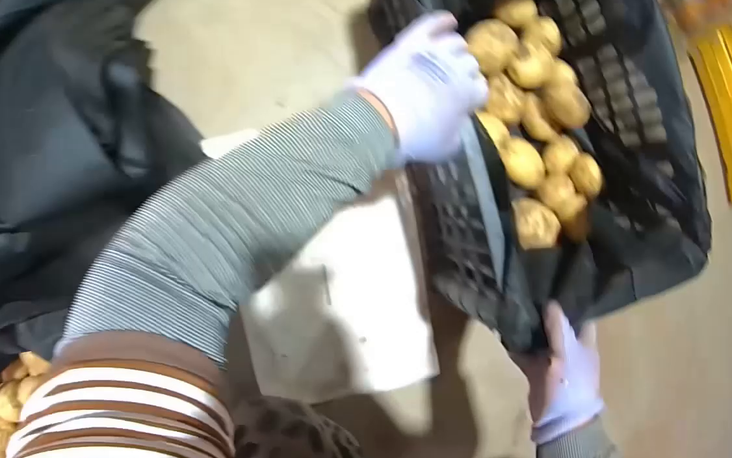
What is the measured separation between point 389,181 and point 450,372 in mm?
340

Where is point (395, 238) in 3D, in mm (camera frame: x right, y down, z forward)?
(46, 15, 620)

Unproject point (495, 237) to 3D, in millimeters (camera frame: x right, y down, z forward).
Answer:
(119, 7, 352)

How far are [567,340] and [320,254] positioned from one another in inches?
15.62

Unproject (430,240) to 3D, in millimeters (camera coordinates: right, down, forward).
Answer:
(100, 18, 611)

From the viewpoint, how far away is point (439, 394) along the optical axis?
653mm

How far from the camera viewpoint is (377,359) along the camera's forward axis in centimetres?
63.9

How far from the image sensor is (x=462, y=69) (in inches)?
12.13

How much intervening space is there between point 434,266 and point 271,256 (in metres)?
0.397

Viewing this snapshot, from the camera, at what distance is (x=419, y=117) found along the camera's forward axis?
29.9cm

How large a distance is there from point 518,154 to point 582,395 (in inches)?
14.91

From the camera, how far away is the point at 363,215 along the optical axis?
61.0 centimetres

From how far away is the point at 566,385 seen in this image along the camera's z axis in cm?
28.5

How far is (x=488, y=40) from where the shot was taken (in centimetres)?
55.0

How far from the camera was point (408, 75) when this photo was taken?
0.959 ft

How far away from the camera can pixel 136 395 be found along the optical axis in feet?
0.521

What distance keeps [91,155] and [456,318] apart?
58.0cm

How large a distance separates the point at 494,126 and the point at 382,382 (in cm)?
44.7
